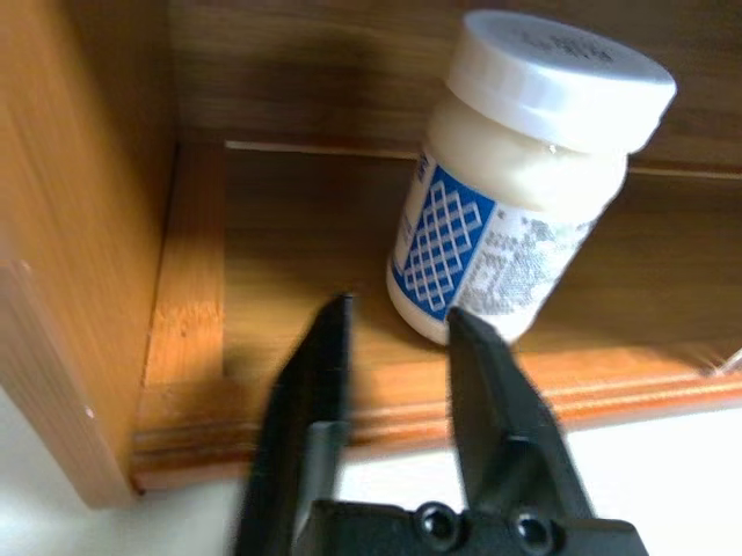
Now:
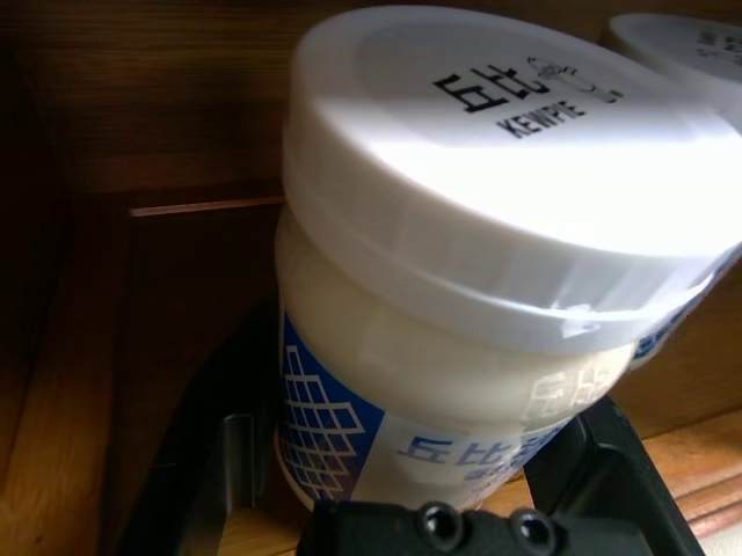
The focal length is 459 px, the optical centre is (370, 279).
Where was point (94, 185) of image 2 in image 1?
[201, 118]
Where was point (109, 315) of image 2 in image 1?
[216, 211]
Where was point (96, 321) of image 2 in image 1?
[207, 213]
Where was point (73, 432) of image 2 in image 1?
[198, 278]
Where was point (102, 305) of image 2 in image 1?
[210, 203]
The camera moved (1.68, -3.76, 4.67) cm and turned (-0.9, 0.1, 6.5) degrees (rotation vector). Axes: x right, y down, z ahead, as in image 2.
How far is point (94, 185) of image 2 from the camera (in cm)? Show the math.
Match in image 1: (201, 118)
Lens distortion: small
With the camera's turn undone = (201, 118) rotated by (0.9, -0.1, -6.5) degrees = (182, 130)
Shift in x = 182 − 94 = 88 px
Pixels from centre = 182 − 370 = -188 px
Depth = (focal length × move right − pixels from centre × move ahead) / shift = (459 × 1.68 − (-188) × 4.67) / 88 = (771.12 − (-877.96)) / 88 = 1649.08 / 88 = 18.7 cm
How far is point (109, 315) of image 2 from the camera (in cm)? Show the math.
Match in image 1: (216, 211)
Lens distortion: small
With the camera's turn undone = (216, 211) rotated by (0.9, -0.1, -6.5) degrees = (208, 222)
Shift in x = 208 − 109 = 99 px
Pixels from centre = 208 − 370 = -162 px
Depth = (focal length × move right − pixels from centre × move ahead) / shift = (459 × 1.68 − (-162) × 4.67) / 99 = (771.12 − (-756.54)) / 99 = 1527.66 / 99 = 15.4 cm
